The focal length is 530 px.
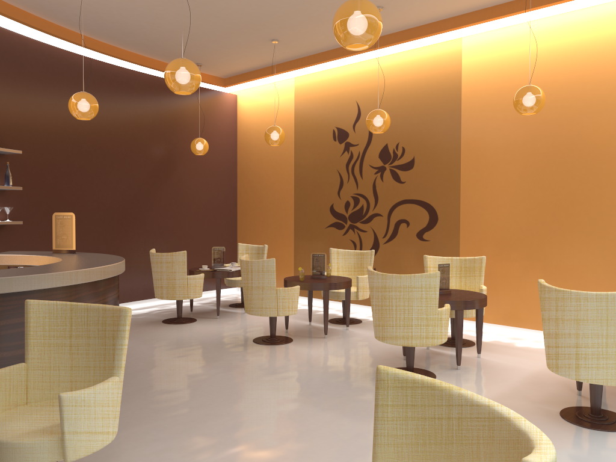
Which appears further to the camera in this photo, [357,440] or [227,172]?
[227,172]

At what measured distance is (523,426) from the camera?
129 centimetres

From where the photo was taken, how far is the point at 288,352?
19.1 ft

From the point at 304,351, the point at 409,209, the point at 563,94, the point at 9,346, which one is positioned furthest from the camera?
the point at 409,209

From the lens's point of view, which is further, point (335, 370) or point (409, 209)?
point (409, 209)

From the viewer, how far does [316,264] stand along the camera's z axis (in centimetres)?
690

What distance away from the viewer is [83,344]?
3014mm

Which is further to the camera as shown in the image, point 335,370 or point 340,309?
point 340,309

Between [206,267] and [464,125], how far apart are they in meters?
4.14

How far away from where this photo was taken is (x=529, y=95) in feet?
16.8

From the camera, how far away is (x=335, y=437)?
3.60 metres

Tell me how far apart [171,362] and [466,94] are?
4.99m

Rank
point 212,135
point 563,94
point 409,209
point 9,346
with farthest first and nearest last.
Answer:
point 212,135
point 409,209
point 563,94
point 9,346

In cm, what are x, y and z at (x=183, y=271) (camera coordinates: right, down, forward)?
(-167, 54, 715)

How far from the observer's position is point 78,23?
7.00 metres

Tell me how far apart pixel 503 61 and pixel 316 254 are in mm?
3411

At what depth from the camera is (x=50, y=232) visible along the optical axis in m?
7.29

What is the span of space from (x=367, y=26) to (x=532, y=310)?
15.6 feet

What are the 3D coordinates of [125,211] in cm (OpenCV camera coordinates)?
(-288, -31, 841)

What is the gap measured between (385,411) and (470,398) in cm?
28

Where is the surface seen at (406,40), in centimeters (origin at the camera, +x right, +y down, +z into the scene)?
(132, -257, 718)

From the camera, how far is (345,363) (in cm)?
541

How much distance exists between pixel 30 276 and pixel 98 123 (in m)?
5.08
